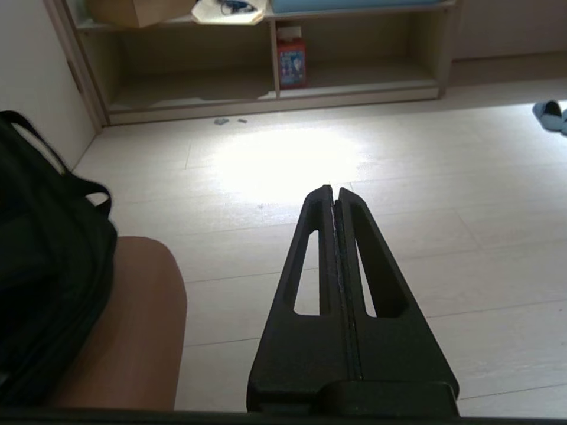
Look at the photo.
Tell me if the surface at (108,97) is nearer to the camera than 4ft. No.
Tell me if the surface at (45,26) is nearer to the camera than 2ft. No.
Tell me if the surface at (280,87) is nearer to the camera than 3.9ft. No.
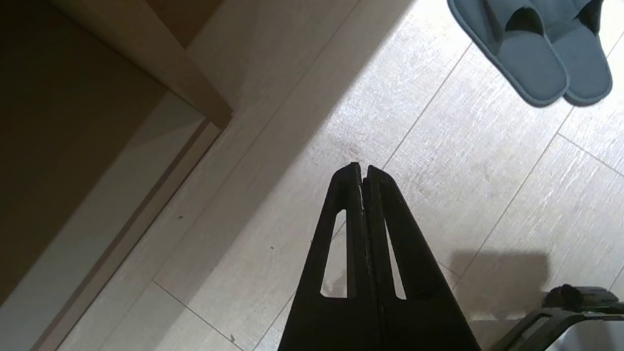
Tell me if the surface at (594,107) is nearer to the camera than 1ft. No.
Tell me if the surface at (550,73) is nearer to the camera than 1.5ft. No.
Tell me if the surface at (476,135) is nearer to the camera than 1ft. No.
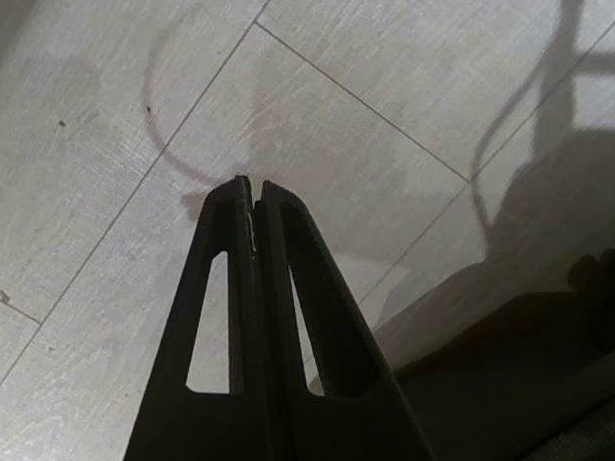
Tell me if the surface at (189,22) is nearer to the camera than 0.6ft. No.
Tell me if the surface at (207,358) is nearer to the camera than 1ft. No.
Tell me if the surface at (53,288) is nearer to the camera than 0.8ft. No.
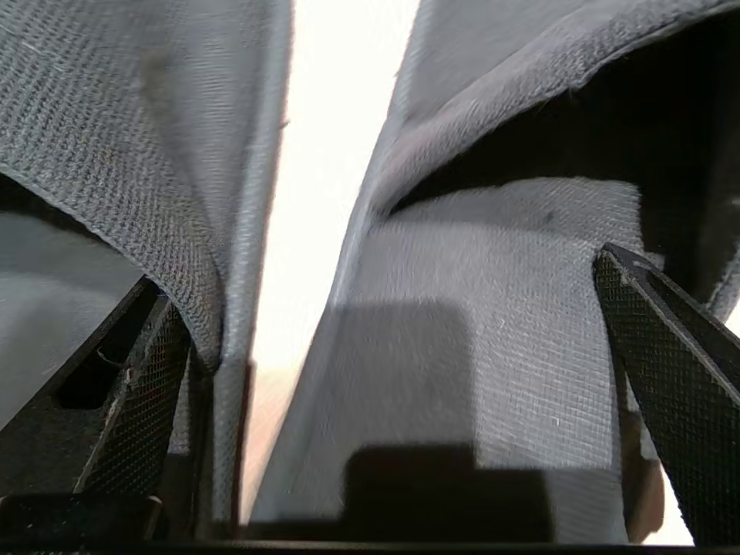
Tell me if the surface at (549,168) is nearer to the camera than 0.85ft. Yes.
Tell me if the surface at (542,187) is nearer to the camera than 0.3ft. No.
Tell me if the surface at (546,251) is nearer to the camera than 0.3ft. No.
